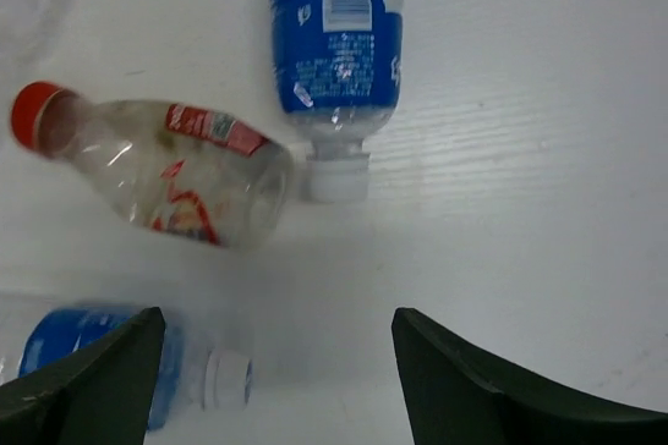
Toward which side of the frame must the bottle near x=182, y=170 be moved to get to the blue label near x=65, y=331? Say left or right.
Left.
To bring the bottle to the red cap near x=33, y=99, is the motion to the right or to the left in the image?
Left.
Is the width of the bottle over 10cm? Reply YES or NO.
NO.
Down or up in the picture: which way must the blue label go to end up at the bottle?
Up.
